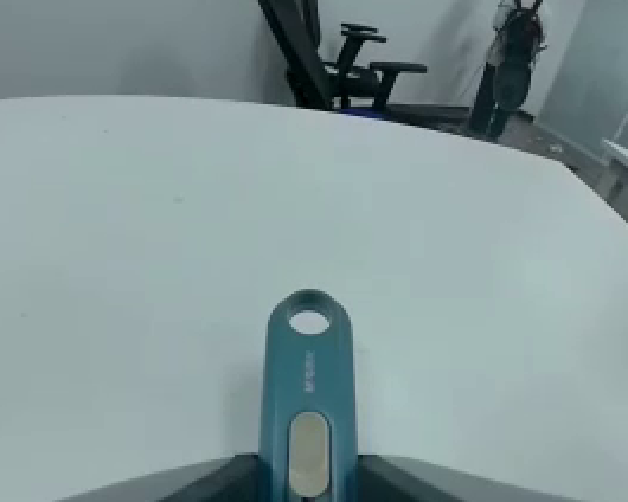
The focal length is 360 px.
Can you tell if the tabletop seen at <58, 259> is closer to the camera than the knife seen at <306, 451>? Nope.
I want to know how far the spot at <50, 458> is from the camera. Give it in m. 0.087m.
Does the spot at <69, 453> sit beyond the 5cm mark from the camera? Yep.
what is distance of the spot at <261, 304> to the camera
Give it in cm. 16.0cm.
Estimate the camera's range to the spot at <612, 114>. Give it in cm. 306.5cm.
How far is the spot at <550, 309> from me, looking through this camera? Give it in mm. 203mm.
